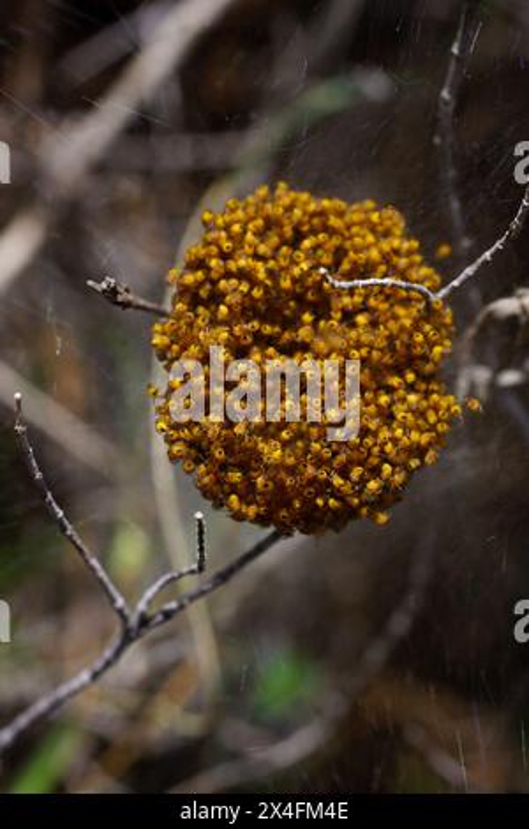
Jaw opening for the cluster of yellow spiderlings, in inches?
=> 0.9
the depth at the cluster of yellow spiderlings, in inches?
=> 4.5
